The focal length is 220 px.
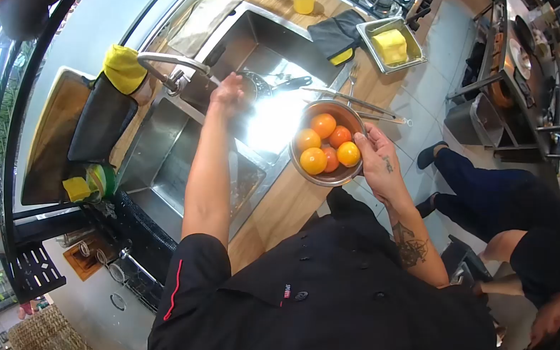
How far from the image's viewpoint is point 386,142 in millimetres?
357

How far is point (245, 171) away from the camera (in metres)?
0.781

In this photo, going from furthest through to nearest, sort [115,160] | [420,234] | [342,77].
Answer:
[115,160] > [342,77] > [420,234]

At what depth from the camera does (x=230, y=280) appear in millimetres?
254

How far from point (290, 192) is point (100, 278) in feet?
2.339

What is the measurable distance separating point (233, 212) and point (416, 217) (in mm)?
620

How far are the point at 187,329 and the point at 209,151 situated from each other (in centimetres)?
34.8

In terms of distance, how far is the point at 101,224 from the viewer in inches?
22.63

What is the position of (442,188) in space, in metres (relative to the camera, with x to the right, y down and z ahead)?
(1.297, 0.118, 1.391)

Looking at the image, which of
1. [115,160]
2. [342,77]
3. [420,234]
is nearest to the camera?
[420,234]

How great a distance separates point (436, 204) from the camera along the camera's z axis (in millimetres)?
1343

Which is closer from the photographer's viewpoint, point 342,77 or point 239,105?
point 342,77

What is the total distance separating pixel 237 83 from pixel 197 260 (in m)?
0.467

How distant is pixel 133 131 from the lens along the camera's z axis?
1.960ft

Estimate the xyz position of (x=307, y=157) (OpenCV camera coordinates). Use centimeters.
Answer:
(4.7, -2.9, 37.3)

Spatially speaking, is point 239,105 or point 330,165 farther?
point 239,105

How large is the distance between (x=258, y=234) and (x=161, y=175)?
0.506m

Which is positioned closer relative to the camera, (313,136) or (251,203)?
(313,136)

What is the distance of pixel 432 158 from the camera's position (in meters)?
1.406

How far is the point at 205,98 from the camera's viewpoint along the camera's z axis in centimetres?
60.3

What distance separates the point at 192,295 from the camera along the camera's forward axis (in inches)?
8.96

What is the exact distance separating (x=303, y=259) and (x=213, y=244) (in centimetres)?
14.0

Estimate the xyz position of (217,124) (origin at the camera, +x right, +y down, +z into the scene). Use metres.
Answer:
(-0.145, -0.116, 0.486)
